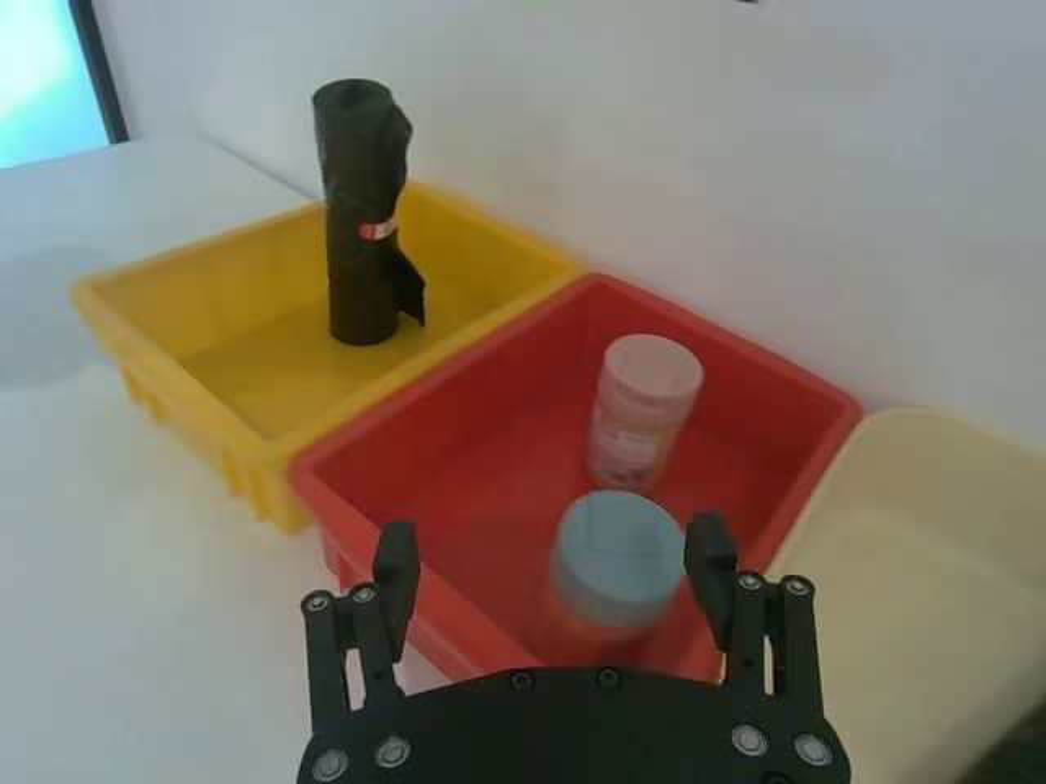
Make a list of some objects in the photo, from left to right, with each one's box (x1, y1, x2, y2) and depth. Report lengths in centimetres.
- monitor screen: [0, 0, 126, 168], 75.0 cm
- yellow plastic bin: [72, 183, 580, 532], 42.1 cm
- red plastic bin: [291, 274, 861, 679], 37.4 cm
- black plastic bag roll: [312, 80, 425, 346], 33.4 cm
- jar with pink lid: [588, 335, 704, 493], 31.3 cm
- yellow plastic bin: [773, 410, 1046, 784], 35.8 cm

